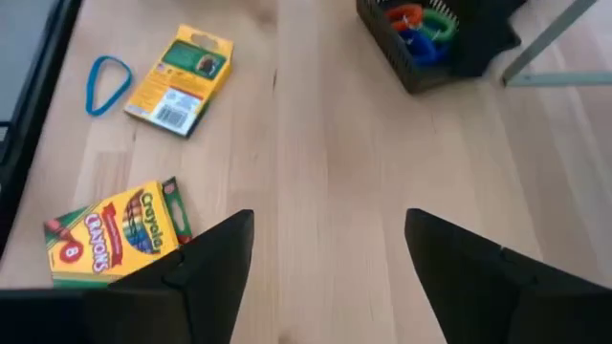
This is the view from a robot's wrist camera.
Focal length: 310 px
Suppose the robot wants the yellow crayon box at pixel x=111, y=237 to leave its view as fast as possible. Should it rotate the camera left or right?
right
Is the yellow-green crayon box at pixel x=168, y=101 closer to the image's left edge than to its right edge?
yes
